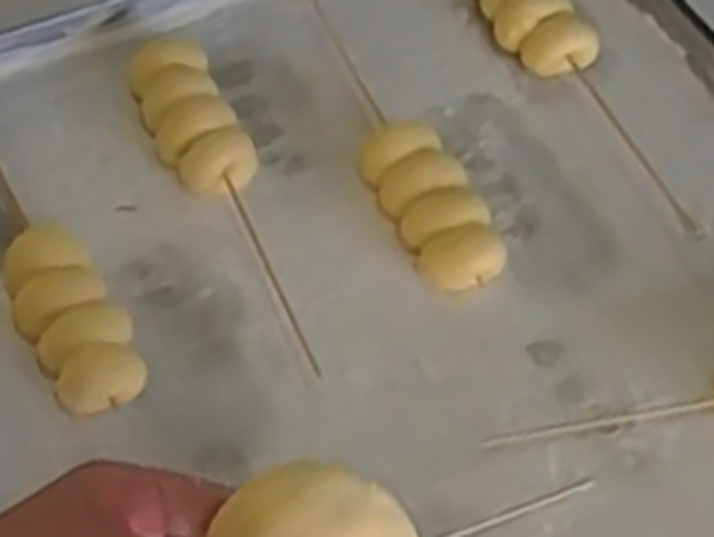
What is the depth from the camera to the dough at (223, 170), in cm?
54.3
